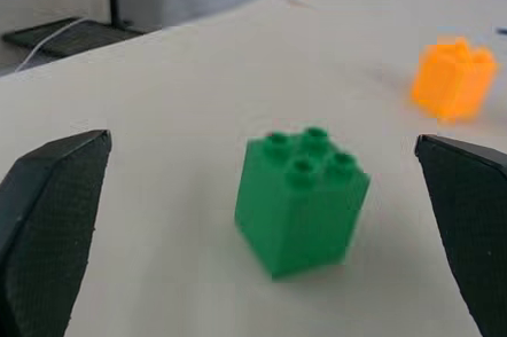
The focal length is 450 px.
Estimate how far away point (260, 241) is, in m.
0.151
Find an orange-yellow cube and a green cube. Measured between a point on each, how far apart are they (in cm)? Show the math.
Orange-yellow cube: at (453, 77), depth ≈ 25.4 cm
Green cube: at (299, 202), depth ≈ 13.4 cm
Offset in the image plane ≈ 11.5 cm
Depth offset = 25.4 - 13.4 = 12.0 cm
Distance = √(offset in the image plane² + depth offset²) = √(11.5² + 12.0²) = 16.6 cm
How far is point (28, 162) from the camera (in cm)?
7.5
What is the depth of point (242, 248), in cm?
15.7
